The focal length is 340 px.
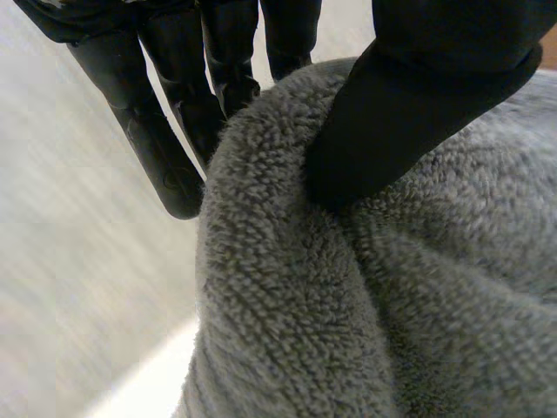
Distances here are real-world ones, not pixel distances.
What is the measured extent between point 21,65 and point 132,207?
253mm

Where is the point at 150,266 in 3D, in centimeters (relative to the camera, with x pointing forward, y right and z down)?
(57.1, -21.7, 9.1)

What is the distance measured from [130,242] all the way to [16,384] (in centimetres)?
24.7

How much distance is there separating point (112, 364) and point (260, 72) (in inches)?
22.90

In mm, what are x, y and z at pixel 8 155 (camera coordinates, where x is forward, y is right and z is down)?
(481, -385, -80)

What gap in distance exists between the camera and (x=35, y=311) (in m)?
0.49

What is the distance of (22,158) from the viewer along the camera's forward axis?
0.49m

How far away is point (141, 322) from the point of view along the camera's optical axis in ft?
1.85

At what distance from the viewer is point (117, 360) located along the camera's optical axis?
1.789ft

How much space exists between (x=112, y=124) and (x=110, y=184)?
0.319ft

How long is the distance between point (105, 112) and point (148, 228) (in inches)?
7.77

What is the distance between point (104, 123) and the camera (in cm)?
54.0

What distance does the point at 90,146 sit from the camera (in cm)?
53.1

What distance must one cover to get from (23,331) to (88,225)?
6.74 inches

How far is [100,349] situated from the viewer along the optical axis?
0.53 m

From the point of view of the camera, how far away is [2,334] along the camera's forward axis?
1.561 feet

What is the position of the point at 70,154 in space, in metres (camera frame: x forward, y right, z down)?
(0.518, -0.319, -0.088)

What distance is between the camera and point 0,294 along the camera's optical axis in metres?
0.47
